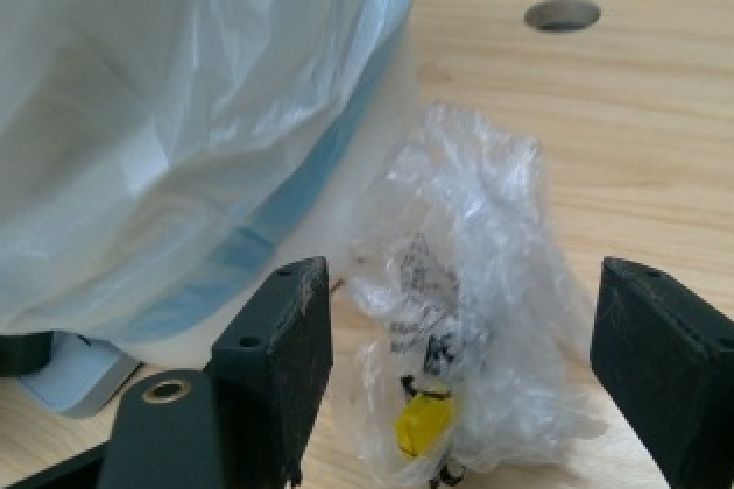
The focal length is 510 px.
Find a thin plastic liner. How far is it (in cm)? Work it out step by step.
Location: (460, 282)
Edge pixels: (453, 107), (466, 466)
Apparent size = sqrt((466 - 453)^2 + (466 - 107)^2) = 359 px
True size ≈ 11.3 cm
Depth = focal length * true size / apparent size = 510 * 11.3 / 359 = 16.1 cm
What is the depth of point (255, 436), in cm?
7.5
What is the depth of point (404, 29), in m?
0.161
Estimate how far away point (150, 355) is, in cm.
18.8
